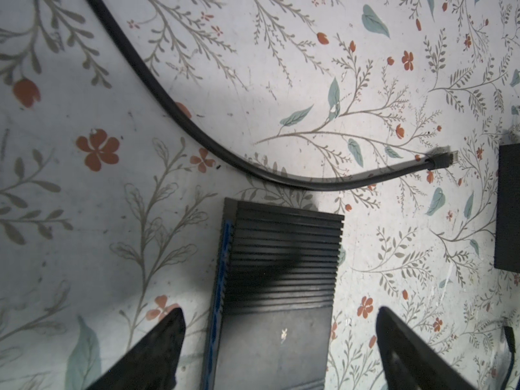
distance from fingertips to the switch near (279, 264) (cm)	2.6
